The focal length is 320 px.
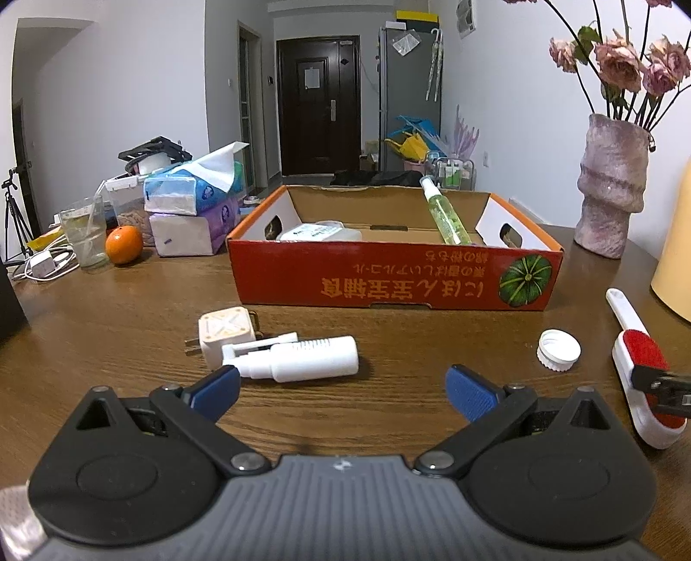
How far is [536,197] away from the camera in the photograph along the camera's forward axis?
111.0 cm

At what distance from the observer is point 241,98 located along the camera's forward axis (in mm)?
3033

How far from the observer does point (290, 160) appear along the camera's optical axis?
4455 mm

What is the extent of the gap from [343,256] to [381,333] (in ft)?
0.24

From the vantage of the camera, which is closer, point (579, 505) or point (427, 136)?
point (579, 505)

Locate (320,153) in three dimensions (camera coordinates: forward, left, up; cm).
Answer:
(440.0, 34.5, 194.4)

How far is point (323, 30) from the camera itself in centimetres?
341.2

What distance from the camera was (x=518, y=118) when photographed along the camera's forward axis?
116.7 cm

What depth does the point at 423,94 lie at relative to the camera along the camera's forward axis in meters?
2.47

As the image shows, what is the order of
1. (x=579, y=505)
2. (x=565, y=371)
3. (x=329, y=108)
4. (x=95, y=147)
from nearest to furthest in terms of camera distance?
(x=579, y=505), (x=565, y=371), (x=95, y=147), (x=329, y=108)

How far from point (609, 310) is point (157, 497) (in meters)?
0.43

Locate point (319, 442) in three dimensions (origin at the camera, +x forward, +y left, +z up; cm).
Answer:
(18.5, 1.5, -9.7)

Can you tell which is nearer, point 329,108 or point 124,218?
point 124,218

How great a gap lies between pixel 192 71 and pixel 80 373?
2.75 metres

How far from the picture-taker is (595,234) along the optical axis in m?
0.43

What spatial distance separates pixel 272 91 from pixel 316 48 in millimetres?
883

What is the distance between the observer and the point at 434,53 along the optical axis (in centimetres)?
223.3

